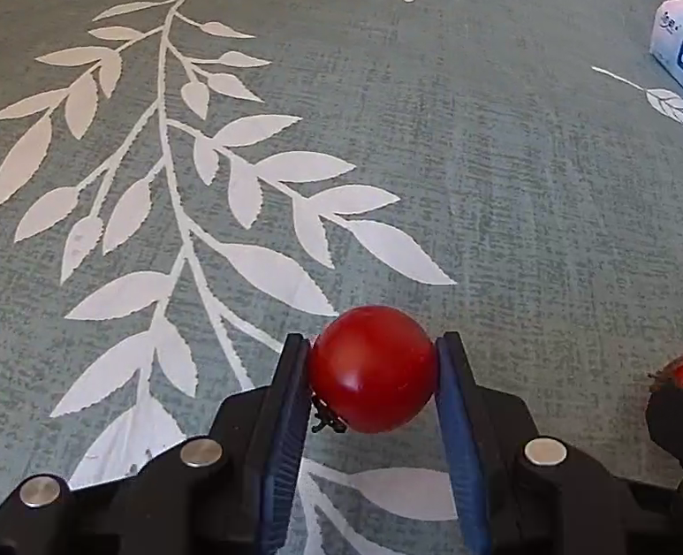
Looking through the camera, the point at (0, 40) is about 24.0 cm away.
Going straight from the point at (245, 132) to the red tomato @ (372, 368) covers 14.5 cm.
Along the camera's viewing axis, the green leaf-print cloth @ (379, 121) is 23.4 cm out.
Seen from the camera, the point at (268, 39) lies at a depth of 26.9 cm.
Along the camera's viewing axis, the point at (519, 549) is 6.6 cm out.
From the look of it, the red tomato @ (372, 368) is 10.9 cm from the camera.
